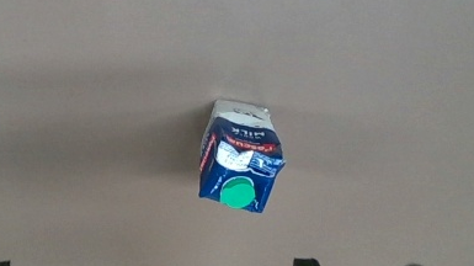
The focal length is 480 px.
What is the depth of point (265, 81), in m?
0.636
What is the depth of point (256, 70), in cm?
63.3
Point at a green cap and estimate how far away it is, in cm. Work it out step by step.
Location: (237, 193)
Edges: (220, 192), (254, 192)
Apparent size = 254 - 220 = 34 px
Real size ~ 3.4 cm
Depth = focal length * real size / apparent size = 480 * 3.4 / 34 = 48.0 cm
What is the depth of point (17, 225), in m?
0.684
